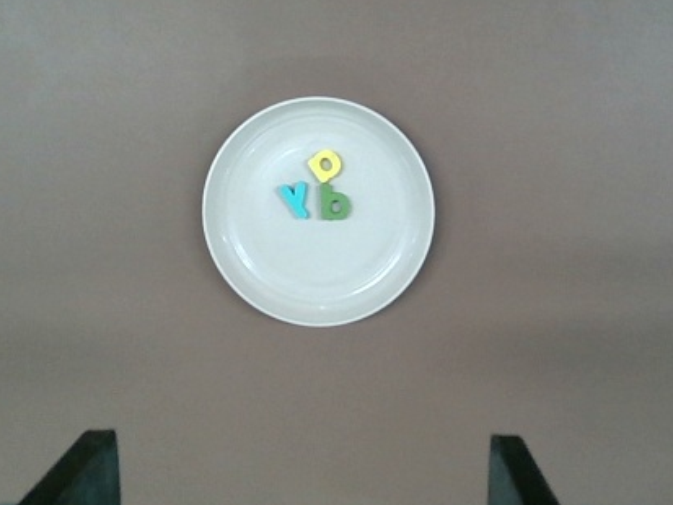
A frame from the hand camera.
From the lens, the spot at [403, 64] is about 53.4 cm away.
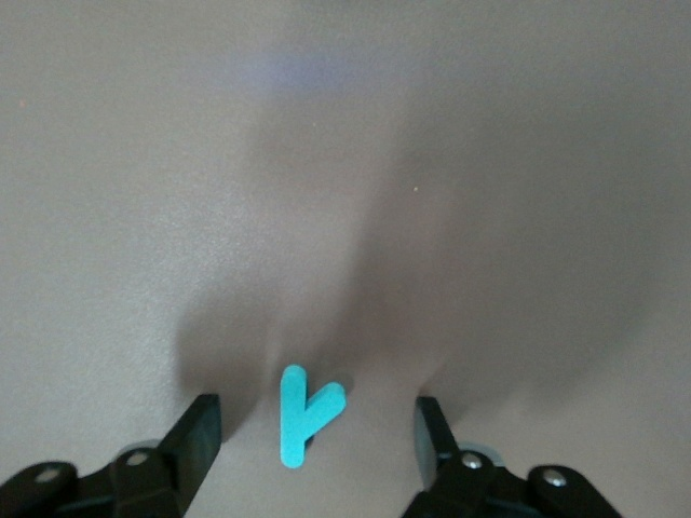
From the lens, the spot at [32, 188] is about 13.9 cm away.
